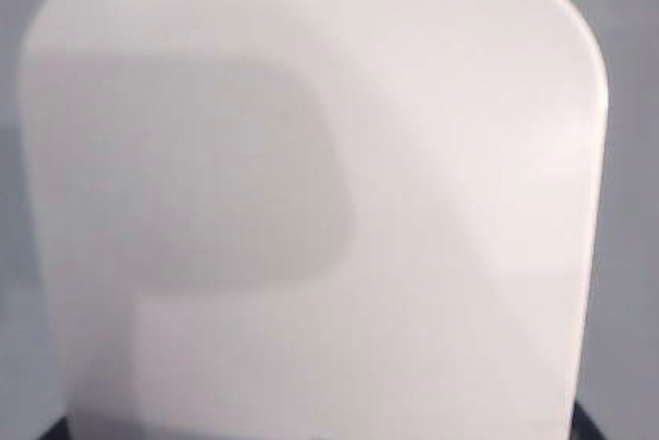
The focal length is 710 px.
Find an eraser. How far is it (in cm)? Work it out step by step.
Pixel: (313, 220)
Edges: (36, 232), (594, 232)
Size in pixels = 594 - 36 = 558 px
Real size ≈ 6.2 cm
Depth = focal length × real size / size in pixels = 710 × 6.2 / 558 = 7.9 cm
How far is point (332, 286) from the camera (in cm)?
8.0
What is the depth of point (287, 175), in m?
0.078
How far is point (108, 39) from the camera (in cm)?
7.3
